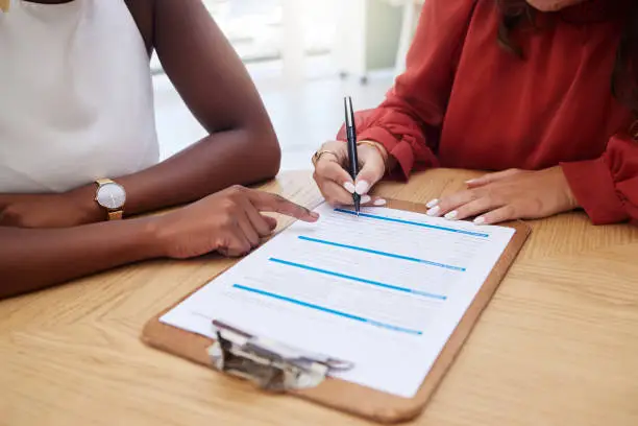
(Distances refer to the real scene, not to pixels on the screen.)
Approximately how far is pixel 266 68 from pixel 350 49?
1.36 feet

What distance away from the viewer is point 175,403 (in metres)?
0.52

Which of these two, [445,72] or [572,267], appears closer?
[572,267]

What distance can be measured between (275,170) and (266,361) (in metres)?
0.57

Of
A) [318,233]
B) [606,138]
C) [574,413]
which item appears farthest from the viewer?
[606,138]

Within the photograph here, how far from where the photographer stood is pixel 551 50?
1.03 metres

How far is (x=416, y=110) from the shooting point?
1165 millimetres

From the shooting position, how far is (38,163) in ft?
3.07

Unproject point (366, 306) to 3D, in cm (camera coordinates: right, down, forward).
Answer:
(5, 10, 63)

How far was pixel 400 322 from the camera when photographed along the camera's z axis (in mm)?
608

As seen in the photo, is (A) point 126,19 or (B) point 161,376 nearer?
(B) point 161,376

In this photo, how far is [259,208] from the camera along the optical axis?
85cm

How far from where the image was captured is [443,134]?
1.15 m

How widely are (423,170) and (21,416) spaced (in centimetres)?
74

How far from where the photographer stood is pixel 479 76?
1089 mm

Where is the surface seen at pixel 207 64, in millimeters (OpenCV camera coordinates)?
(-202, -270, 1114)

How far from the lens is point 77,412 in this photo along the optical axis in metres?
0.52

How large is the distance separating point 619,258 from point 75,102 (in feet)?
2.71

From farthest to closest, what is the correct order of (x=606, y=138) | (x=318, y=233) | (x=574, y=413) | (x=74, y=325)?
(x=606, y=138) > (x=318, y=233) > (x=74, y=325) > (x=574, y=413)

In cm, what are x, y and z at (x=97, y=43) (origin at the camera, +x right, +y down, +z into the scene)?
(-37, -28, 102)

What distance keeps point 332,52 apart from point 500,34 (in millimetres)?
1966

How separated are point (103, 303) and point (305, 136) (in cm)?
197

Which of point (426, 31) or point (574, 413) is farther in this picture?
point (426, 31)
